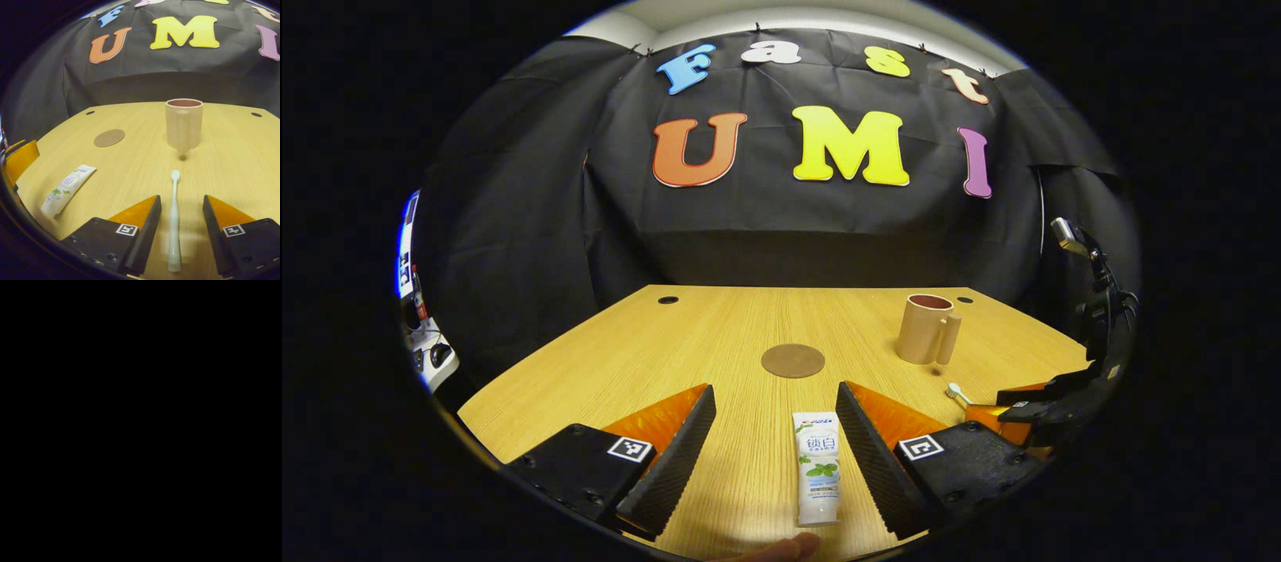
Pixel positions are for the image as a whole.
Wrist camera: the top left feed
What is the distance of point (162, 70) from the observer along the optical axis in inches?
20.45

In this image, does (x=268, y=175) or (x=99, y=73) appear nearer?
(x=268, y=175)

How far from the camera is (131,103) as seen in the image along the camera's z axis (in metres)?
0.678

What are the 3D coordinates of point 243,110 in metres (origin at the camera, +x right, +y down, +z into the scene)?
(0.456, -0.165, 0.405)

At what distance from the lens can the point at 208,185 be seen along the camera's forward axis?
163 mm

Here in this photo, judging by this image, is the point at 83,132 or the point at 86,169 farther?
the point at 83,132

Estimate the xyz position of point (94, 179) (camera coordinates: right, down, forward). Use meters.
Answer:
(-0.097, 0.085, 0.226)

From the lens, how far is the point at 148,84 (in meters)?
0.586

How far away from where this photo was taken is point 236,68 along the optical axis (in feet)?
1.185

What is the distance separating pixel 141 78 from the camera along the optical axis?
0.578 m

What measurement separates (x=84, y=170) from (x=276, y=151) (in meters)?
0.460

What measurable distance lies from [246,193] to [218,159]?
99 mm

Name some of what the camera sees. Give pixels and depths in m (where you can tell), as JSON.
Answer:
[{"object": "tube", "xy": [67, 189]}, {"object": "pale toothbrush", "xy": [174, 217], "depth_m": 0.125}, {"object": "beige cup", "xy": [184, 125], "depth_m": 0.187}]

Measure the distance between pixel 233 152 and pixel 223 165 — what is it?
5.7 centimetres

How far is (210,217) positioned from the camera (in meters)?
0.083

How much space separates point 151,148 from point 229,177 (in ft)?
0.581

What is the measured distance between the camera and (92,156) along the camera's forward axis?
0.971 feet

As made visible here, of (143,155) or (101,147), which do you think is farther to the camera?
(101,147)
